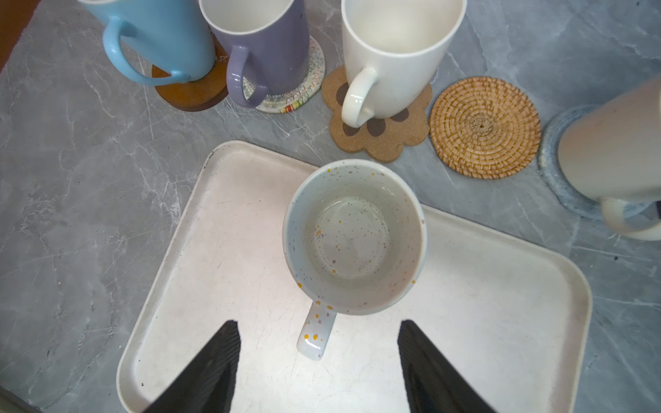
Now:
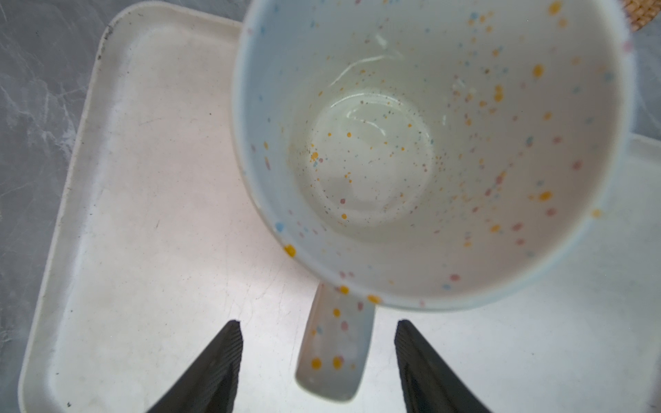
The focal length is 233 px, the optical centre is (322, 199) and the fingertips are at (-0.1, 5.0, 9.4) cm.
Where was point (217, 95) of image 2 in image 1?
[265, 190]
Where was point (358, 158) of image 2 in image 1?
[345, 236]
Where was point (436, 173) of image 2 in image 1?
[390, 250]
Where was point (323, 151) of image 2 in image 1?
[324, 230]
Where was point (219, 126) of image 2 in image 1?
[264, 209]
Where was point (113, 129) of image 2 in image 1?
[202, 205]
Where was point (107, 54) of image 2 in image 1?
[208, 165]
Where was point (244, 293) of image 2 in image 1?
[267, 316]
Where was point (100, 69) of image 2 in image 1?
[203, 173]
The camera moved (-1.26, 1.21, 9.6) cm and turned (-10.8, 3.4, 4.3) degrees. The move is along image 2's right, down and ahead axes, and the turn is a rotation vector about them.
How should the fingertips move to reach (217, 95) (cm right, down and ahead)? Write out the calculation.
Same point in image 1: (265, 190)
Lens distortion: small, but non-square pixels can throw off triangulation
Depth by eye: about 15.0 cm
Right of the camera: about -6.8 cm
Down from the camera: about -6.3 cm
Offset = (right, down, depth) - fingertips = (-6.8, -6.3, 15.0) - (-0.1, 5.0, 9.4) = (-6.7, -11.3, 5.6) cm
Between the fingers? no
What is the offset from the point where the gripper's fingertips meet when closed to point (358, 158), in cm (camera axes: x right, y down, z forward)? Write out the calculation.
Same point in image 1: (345, 236)
Lens distortion: small, but non-square pixels can throw off triangulation
Depth by eye: about 14.5 cm
Right of the camera: about 2.3 cm
Down from the camera: about -2.4 cm
Offset = (right, down, depth) - fingertips = (2.3, -2.4, 14.5) - (-0.1, 5.0, 9.4) = (2.4, -7.4, 5.1) cm
Between the fingers? no
